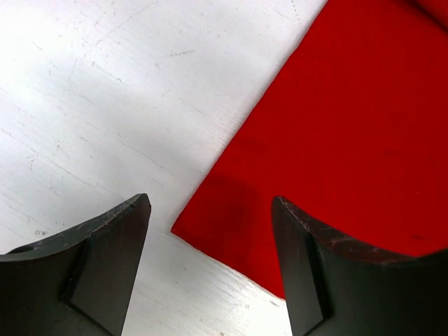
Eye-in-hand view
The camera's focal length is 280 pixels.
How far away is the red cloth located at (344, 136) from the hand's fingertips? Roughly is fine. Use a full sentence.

From the fingertips, the distance to the red cloth located at (344, 136) comes to 10 centimetres.

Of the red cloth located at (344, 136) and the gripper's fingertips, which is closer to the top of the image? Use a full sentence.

The red cloth located at (344, 136) is closer to the top edge than the gripper's fingertips.

